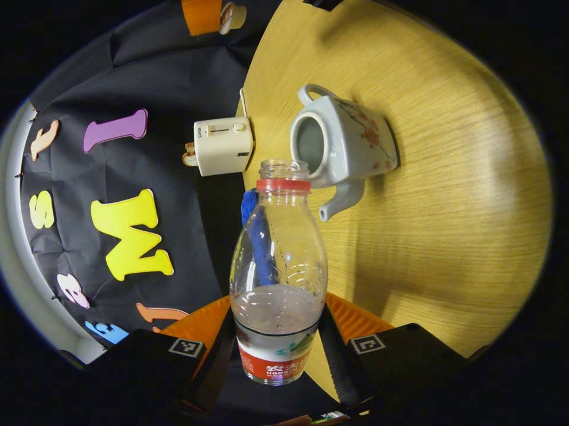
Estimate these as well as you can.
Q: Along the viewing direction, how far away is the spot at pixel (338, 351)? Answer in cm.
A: about 6.6 centimetres
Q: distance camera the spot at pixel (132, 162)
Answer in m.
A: about 0.484 metres
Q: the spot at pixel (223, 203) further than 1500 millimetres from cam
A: no
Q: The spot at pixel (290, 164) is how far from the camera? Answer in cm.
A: about 9.7 centimetres
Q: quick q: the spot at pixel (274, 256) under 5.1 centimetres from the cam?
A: no
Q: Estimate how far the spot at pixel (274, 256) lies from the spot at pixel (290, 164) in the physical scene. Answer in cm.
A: about 5.5 centimetres
